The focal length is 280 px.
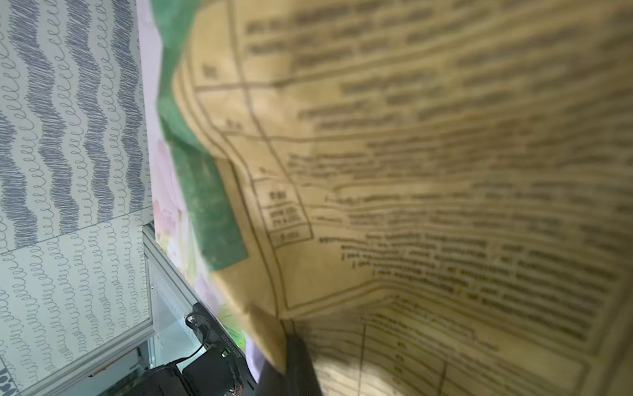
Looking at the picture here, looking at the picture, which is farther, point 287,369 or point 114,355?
point 114,355

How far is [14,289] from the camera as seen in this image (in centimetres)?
39.6

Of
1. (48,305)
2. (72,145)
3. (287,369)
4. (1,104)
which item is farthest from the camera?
(48,305)

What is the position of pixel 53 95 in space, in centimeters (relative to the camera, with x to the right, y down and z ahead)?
(-36.4, -13.1, 34.0)

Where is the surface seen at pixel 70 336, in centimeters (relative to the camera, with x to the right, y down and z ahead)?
(-50.9, 26.6, 51.3)

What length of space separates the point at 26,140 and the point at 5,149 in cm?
2.5

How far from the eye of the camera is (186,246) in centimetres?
43.1

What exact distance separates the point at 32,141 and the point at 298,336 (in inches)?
18.78

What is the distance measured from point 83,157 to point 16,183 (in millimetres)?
88

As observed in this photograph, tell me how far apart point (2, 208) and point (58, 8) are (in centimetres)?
26.7

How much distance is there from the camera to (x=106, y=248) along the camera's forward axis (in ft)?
1.625

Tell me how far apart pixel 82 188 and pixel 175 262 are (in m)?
0.190

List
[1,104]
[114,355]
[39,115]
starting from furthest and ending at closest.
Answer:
1. [114,355]
2. [39,115]
3. [1,104]

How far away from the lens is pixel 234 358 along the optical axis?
1.312ft

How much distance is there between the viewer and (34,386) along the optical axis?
0.496m

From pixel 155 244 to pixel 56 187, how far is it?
190 millimetres

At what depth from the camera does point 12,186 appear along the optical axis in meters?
0.342

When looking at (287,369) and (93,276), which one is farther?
(93,276)

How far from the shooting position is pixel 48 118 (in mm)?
346

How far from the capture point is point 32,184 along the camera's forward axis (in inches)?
14.11

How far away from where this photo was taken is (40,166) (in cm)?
35.8

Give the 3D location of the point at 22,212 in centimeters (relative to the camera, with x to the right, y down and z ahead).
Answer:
(-43.9, 2.1, 36.2)

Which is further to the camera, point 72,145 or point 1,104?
point 72,145
